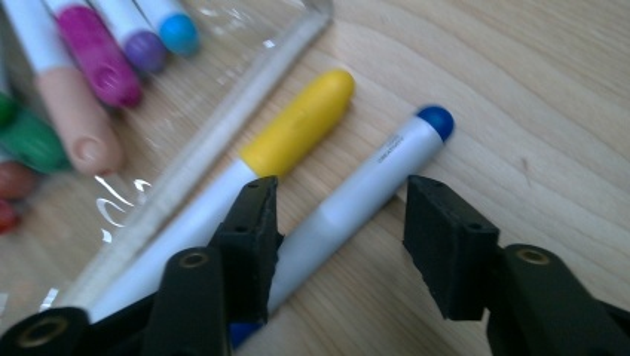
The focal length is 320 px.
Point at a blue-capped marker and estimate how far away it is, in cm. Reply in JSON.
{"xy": [348, 208], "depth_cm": 10.2}
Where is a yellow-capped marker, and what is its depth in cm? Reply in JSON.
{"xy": [311, 114], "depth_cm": 11.0}
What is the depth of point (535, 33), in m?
0.120
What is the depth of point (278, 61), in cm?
12.6
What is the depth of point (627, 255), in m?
0.101
